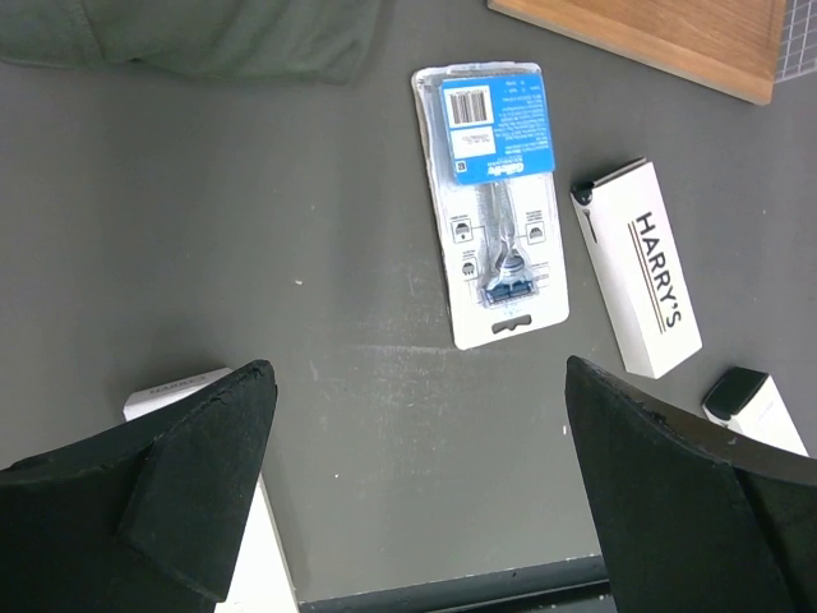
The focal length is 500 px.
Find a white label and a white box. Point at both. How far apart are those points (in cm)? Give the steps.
White label: pixel (475, 141), depth ≈ 33.8 cm
White box: pixel (619, 207), depth ≈ 37.3 cm
Offset across the image ≈ 11.9 cm
Depth offset = 37.3 − 33.8 = 3.5 cm
Distance = √(offset across the image² + depth offset²) = √(11.9² + 3.5²) = 12.4 cm
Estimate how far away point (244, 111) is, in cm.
30.3
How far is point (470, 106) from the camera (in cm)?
33.5
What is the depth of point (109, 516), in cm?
7.2
